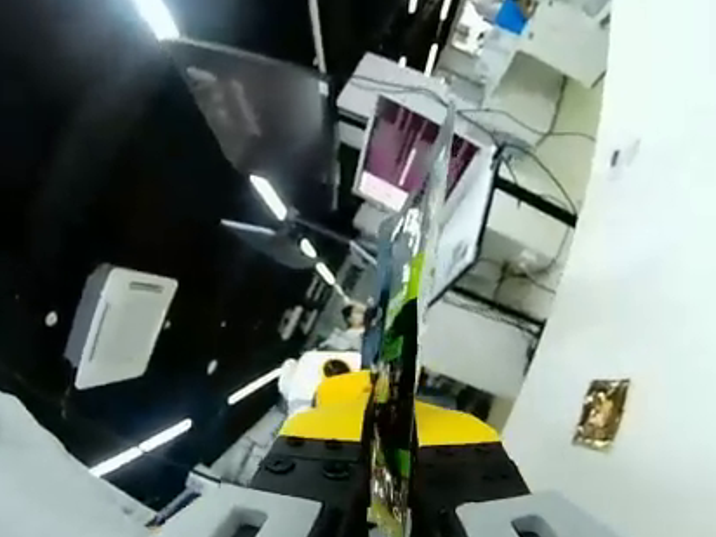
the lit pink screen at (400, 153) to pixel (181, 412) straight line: 16 ft
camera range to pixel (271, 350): 18 ft
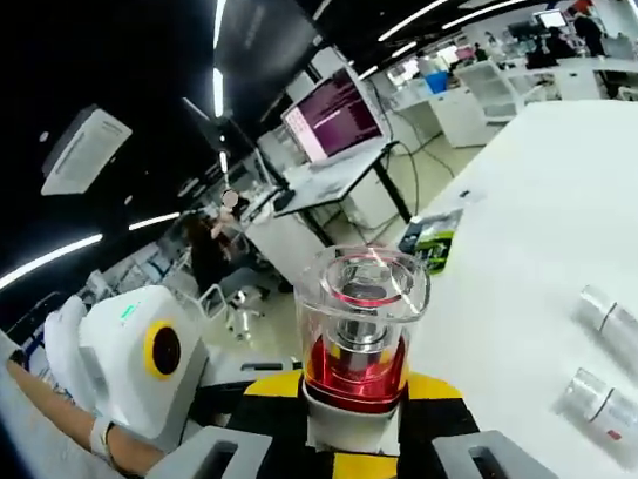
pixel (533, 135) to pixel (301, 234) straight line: 5 ft
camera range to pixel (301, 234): 6 ft
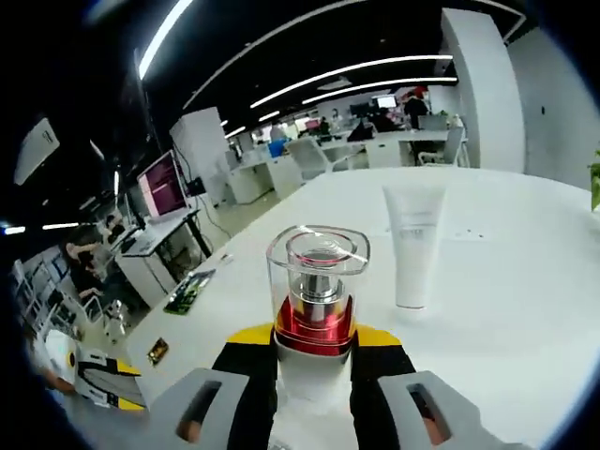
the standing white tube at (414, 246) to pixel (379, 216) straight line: 1 ft
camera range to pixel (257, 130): 17 ft
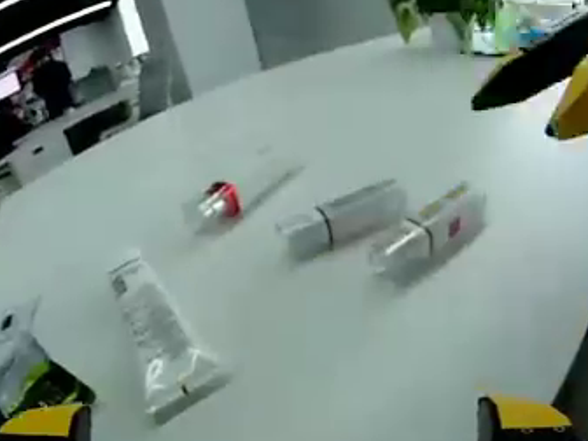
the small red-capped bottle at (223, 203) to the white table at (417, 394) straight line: 1 ft
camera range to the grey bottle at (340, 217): 1 ft
